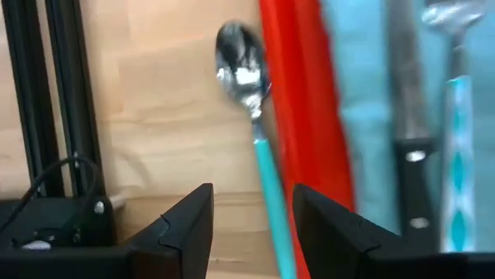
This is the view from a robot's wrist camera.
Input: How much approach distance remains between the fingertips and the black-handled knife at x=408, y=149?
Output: 5.7 cm.
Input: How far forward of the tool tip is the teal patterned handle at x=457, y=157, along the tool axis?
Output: 5.1 cm.
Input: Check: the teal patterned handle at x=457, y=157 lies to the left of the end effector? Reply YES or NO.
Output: NO.
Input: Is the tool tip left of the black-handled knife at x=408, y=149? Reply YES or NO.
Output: YES.
